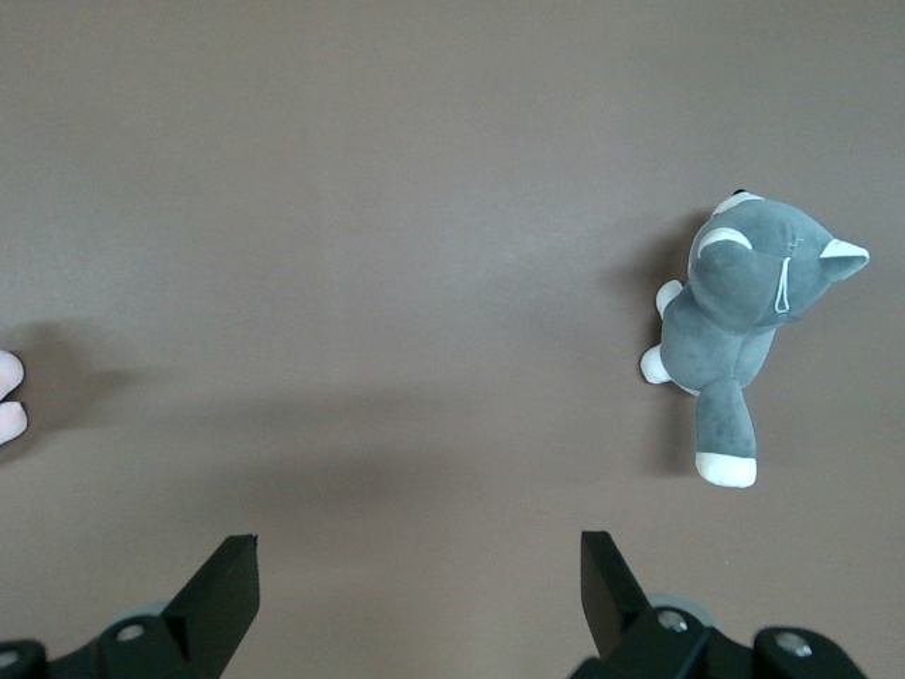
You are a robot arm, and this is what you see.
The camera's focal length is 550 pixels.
How far in front of the end effector tip, along its axis, is the grey-and-white husky plush located at [743, 313]? Round it. Tell me briefly. Close to 12 in.
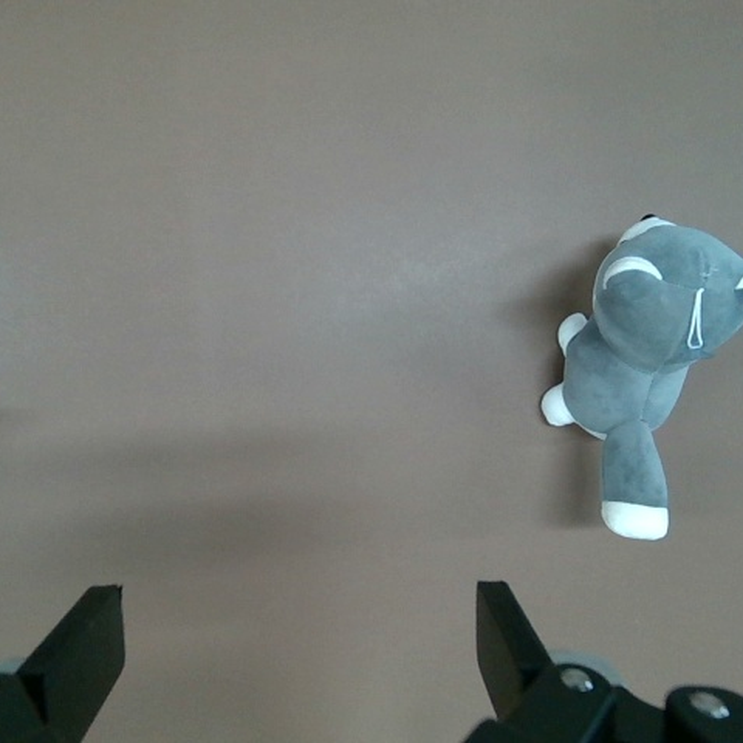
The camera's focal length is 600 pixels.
How far in front of the end effector tip, along its axis, is the husky plush located at [646, 364]? Round it. Tell me briefly. Close to 13 in.
